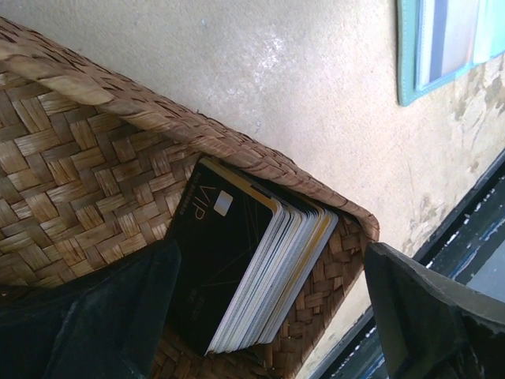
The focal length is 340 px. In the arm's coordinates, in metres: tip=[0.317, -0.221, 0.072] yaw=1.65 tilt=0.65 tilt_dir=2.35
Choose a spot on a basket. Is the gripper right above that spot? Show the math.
Basket: at (77, 149)
Spot straight below the gripper: (260, 236)
Error right in the picture ≈ -0.065 m
Error up in the picture ≈ 0.038 m
Picture right, in the arm's axes = (cos(yaw), sin(yaw)) = (cos(1.65), sin(1.65)) = (-0.079, 0.997)
Picture up, in the arm's axes = (-sin(yaw), cos(yaw)) = (-0.997, -0.079)
Move = error right · picture right + error up · picture up = -0.065 · (-0.079, 0.997) + 0.038 · (-0.997, -0.079) = (-0.033, -0.068) m
Target = tip + move = (0.317, -0.221) + (-0.033, -0.068) = (0.284, -0.289) m
Length of the move = √((-0.033)² + (-0.068)²) = 0.076 m
Lined up (within 0.02 m)? 0.076 ≥ 0.02, so no
